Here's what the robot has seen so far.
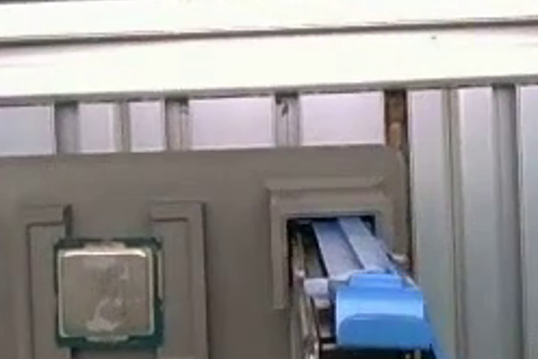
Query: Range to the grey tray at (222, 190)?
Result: 30.3 cm
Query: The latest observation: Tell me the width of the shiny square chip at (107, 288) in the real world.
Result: 3.6 cm
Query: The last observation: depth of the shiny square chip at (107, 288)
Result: 29.0 cm
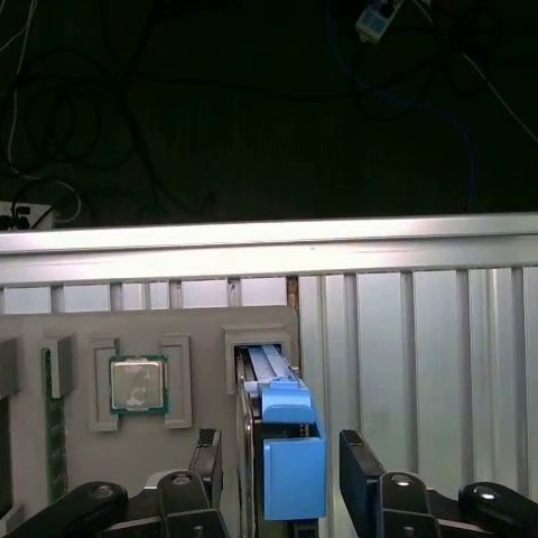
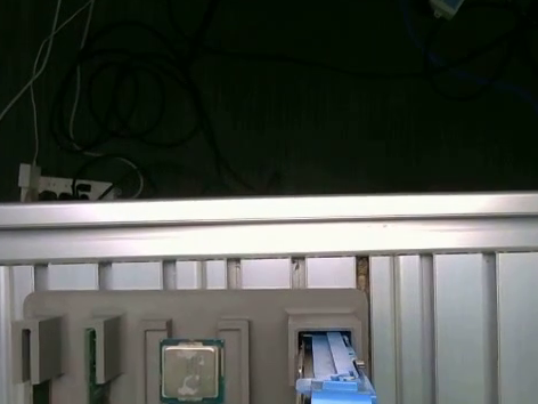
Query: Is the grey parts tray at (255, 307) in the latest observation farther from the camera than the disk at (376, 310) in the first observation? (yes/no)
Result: yes
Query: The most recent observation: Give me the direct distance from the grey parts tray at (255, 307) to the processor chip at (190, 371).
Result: 5.2 cm
